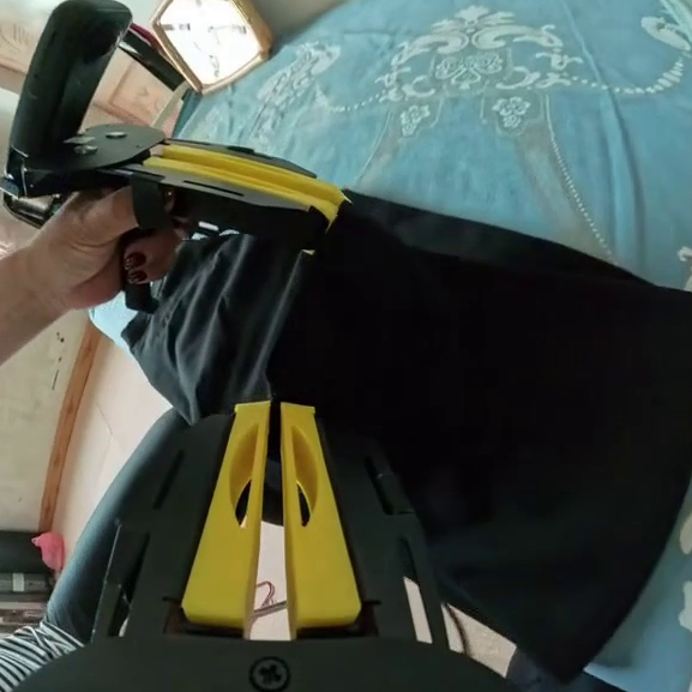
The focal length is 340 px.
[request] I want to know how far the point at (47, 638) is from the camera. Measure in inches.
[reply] 7.1 in.
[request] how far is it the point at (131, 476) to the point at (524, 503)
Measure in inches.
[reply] 17.2 in.
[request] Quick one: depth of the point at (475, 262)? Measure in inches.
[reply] 10.7 in.
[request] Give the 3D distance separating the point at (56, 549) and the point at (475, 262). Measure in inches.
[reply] 154.8 in.
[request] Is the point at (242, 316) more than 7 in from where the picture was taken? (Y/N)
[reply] Y.
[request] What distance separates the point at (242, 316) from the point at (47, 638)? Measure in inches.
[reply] 18.8 in.
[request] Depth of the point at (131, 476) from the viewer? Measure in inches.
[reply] 13.9 in.
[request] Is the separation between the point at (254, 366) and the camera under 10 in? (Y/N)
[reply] N.
